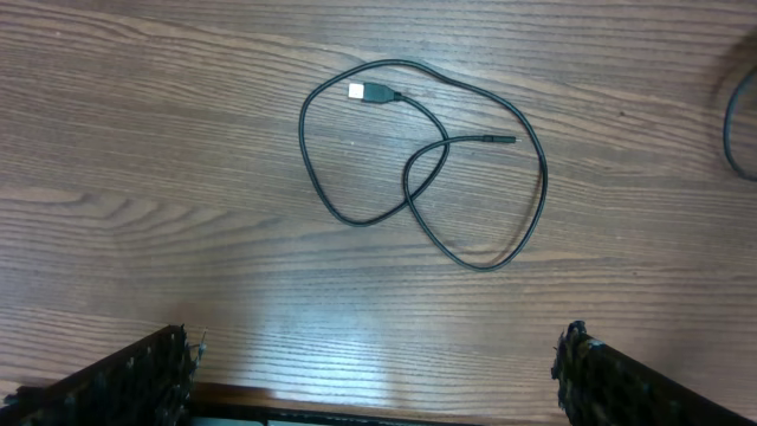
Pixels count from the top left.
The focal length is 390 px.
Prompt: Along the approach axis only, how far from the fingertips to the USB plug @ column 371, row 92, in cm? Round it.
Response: 29 cm.

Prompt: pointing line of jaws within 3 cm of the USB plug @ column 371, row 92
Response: Yes.

